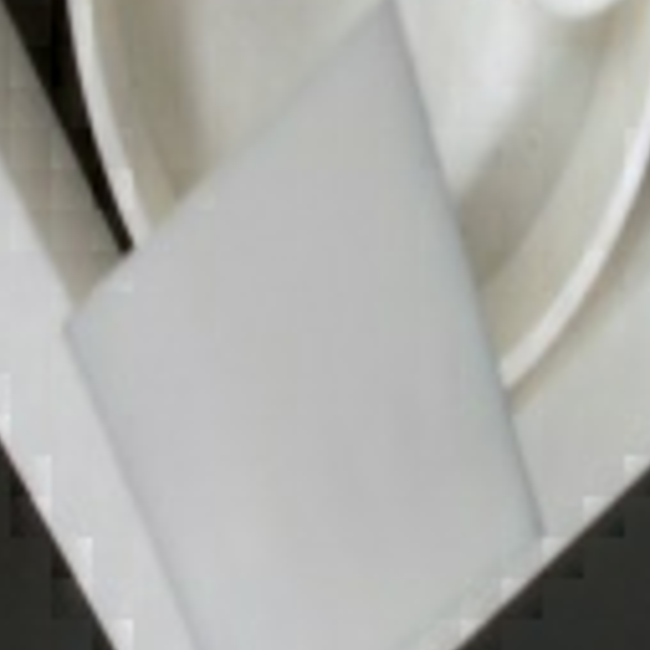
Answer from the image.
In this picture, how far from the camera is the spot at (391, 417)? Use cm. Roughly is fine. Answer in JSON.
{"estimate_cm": 8}
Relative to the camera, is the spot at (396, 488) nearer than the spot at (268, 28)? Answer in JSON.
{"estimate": true}
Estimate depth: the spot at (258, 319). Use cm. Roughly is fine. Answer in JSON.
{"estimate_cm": 8}
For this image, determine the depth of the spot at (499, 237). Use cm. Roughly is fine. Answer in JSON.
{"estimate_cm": 16}
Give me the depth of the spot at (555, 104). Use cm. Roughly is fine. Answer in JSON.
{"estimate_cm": 16}
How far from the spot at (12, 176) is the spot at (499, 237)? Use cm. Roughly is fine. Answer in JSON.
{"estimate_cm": 9}
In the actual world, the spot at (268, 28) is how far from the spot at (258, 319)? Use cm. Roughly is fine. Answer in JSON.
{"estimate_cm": 8}
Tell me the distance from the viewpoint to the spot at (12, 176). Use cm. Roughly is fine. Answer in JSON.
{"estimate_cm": 14}
